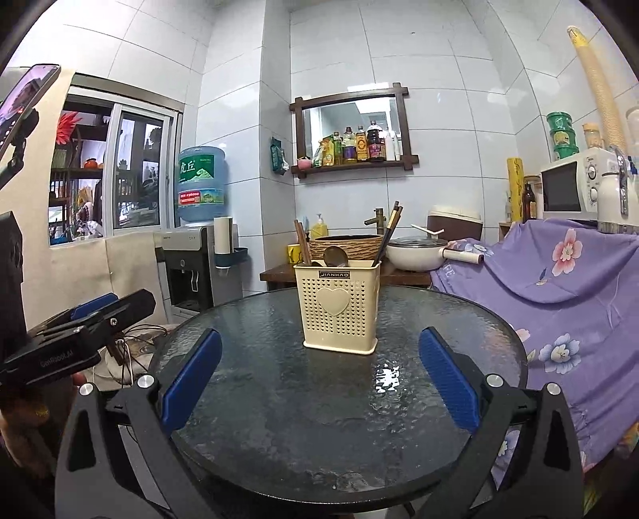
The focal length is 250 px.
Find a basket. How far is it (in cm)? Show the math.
Location: (338, 300)
Opposite edges: (300, 305), (377, 307)
Size in pixels = √((377 − 300)² + (307 − 305)²) = 77 px
True size ≈ 13.5 cm
Depth = focal length × true size / size in pixels = 250 × 13.5 / 77 = 43.8 cm
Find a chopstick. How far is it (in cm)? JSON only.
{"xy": [395, 215], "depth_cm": 39.9}
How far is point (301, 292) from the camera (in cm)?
42.7
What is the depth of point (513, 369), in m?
0.27
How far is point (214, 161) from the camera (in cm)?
109.0
